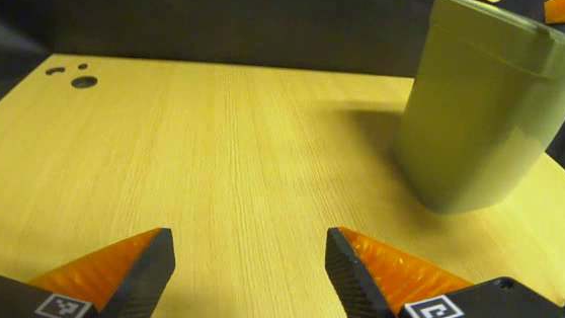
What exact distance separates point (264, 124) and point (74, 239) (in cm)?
35.4

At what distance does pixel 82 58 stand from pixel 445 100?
703 millimetres

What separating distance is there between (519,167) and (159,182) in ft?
1.558

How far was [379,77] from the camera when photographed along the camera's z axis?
30.92 inches

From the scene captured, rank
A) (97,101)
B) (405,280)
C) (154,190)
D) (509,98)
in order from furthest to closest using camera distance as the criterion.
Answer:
1. (97,101)
2. (154,190)
3. (509,98)
4. (405,280)

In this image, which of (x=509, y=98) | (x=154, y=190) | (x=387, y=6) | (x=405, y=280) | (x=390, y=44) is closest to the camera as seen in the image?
(x=405, y=280)

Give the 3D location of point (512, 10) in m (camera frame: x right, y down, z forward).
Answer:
(0.638, -0.391, 0.619)

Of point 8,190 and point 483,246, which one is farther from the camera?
point 483,246

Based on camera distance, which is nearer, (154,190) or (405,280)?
(405,280)

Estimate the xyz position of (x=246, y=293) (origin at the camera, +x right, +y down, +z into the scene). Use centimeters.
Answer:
(-3.0, 14.9, 28.9)

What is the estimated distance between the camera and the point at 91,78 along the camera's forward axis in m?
0.530

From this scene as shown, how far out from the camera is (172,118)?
0.491 metres

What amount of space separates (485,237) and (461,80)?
0.832 ft

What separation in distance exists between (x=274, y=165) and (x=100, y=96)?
33.2 cm

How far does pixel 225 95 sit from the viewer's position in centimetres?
57.9

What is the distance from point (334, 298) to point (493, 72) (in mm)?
307

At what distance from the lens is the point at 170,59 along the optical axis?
2.017ft

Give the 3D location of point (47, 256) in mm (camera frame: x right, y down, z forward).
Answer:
(-224, 128, 250)

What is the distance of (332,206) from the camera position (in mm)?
409

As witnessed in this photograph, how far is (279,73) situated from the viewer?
70.5 centimetres

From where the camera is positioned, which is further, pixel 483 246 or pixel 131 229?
pixel 483 246

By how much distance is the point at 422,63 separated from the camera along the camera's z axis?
422mm

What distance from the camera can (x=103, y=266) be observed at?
0.369 feet
